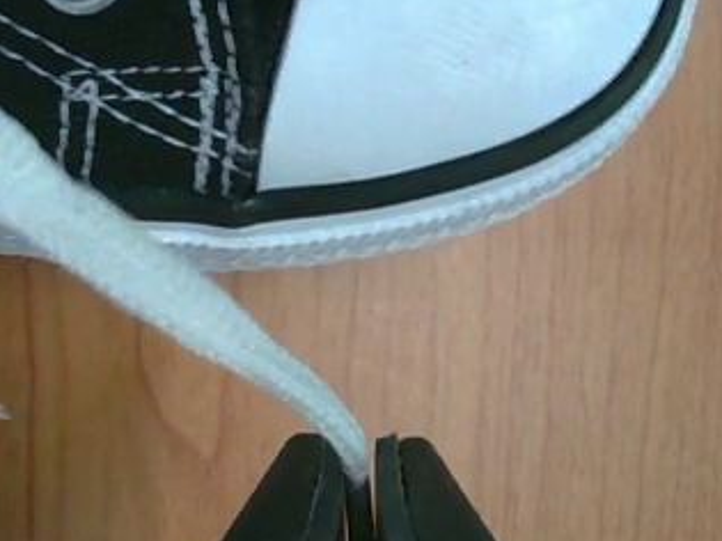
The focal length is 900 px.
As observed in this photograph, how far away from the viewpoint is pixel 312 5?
94 mm

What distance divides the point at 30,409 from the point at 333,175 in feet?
0.18

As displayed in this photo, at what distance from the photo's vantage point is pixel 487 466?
15.0 cm

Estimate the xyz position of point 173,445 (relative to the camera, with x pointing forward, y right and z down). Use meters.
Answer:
(0.132, -0.027, 0.025)

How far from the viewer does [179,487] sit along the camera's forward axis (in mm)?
134

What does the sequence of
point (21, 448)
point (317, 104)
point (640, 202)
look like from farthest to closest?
point (640, 202) > point (21, 448) > point (317, 104)

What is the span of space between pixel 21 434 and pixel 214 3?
2.69 inches

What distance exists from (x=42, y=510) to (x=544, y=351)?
3.17 inches

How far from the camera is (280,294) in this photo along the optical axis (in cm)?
13.5

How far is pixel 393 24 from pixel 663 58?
36 millimetres

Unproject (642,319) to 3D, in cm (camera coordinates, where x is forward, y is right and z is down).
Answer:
(15.7, 4.9, 0.8)

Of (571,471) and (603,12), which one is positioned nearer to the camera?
(603,12)

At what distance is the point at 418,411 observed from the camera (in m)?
0.14

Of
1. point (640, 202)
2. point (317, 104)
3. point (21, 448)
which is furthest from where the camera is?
point (640, 202)

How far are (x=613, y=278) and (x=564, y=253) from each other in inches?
0.42

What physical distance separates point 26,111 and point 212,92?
2.0 centimetres

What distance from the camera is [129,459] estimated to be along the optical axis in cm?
13.1

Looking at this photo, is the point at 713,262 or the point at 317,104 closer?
the point at 317,104

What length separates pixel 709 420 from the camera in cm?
16.4

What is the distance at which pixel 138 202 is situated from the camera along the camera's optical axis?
101 millimetres

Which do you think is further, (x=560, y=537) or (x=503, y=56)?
(x=560, y=537)

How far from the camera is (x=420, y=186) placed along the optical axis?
107mm

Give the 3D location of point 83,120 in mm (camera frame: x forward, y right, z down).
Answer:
(94, -30, -16)
